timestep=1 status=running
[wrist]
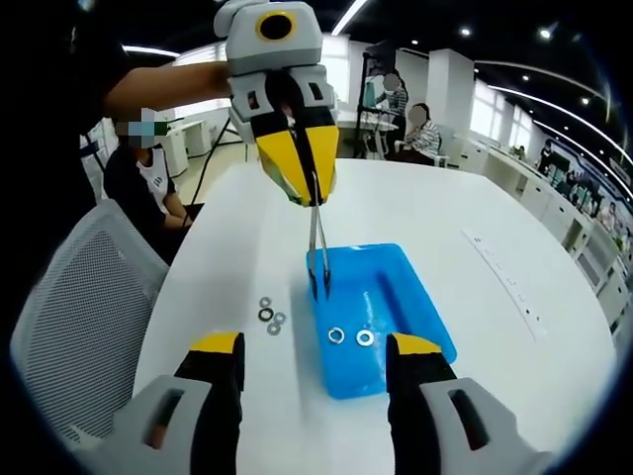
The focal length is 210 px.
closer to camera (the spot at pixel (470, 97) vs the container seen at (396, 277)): The container seen at (396, 277).
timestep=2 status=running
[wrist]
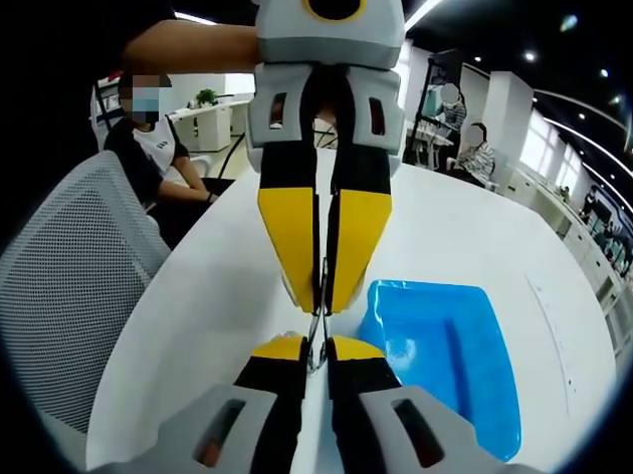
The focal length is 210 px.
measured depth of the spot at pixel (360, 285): 7.7 cm.
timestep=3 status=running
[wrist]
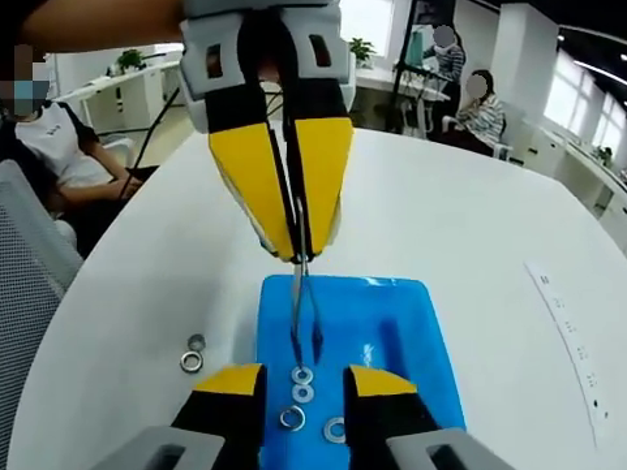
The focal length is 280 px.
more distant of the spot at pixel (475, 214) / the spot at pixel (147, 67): The spot at pixel (147, 67).
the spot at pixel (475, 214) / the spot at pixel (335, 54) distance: 39.4 cm.
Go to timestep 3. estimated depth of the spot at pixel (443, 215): 38.2 cm.
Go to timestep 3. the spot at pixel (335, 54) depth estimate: 10.3 cm.
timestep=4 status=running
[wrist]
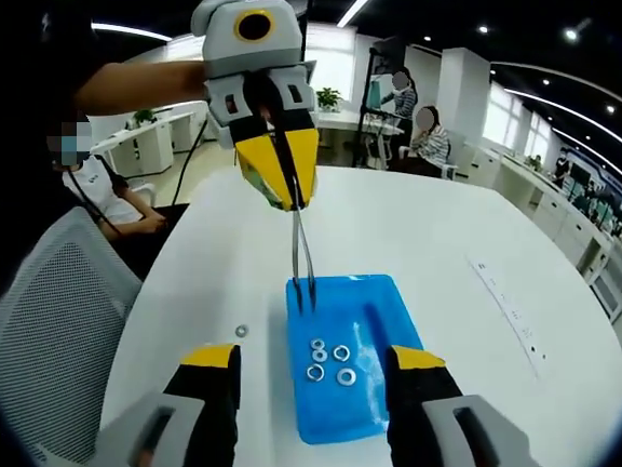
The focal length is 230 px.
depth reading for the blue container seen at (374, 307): 26.7 cm.
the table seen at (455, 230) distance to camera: 46.1 cm.
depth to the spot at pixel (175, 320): 23.5 cm.
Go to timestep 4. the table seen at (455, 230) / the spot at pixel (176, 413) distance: 56.8 cm.
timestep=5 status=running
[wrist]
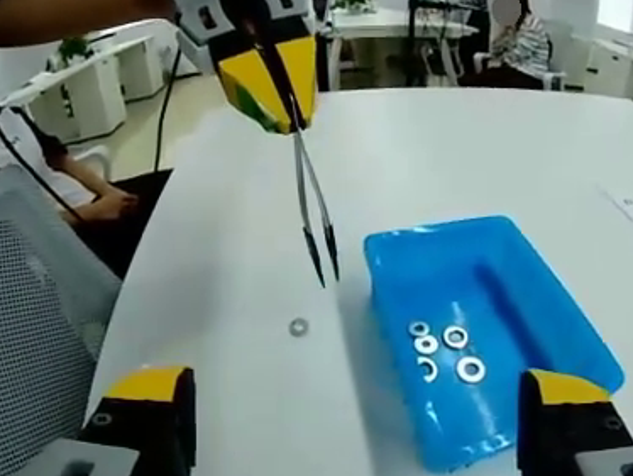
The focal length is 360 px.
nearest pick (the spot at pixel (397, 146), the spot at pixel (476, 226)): The spot at pixel (476, 226).
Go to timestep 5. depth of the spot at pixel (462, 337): 23.5 cm.
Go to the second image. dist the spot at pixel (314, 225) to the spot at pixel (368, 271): 17.5 cm.
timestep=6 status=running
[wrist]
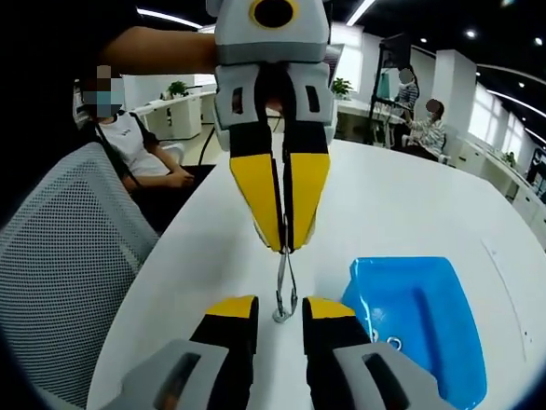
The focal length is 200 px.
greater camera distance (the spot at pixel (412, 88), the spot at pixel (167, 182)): The spot at pixel (412, 88).
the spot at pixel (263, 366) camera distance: 12.0 cm.
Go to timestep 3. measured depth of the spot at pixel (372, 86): 184.1 cm.
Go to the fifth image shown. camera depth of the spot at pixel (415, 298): 27.0 cm.
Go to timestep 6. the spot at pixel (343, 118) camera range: 256.8 cm.
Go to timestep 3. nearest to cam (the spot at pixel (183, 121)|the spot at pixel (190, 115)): The spot at pixel (190, 115).
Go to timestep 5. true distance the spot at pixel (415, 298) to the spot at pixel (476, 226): 7.5 cm.
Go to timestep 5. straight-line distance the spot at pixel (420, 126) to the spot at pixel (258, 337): 43.3 cm.
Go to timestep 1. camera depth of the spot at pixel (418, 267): 30.3 cm.
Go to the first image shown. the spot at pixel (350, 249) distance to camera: 25.4 cm.
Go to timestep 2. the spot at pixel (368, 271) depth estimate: 23.5 cm.
